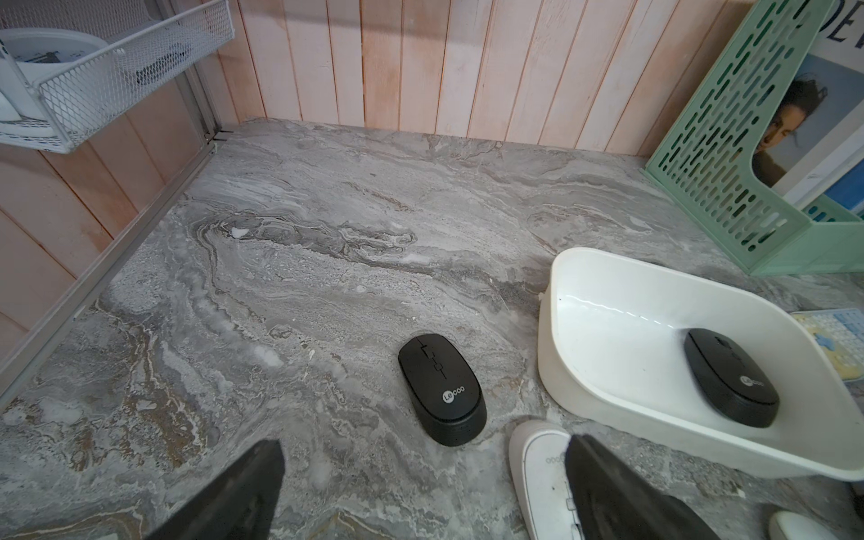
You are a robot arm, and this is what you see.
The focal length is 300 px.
Right now, the black mouse at column 445, row 390 is 0.156 metres from the gripper tips.
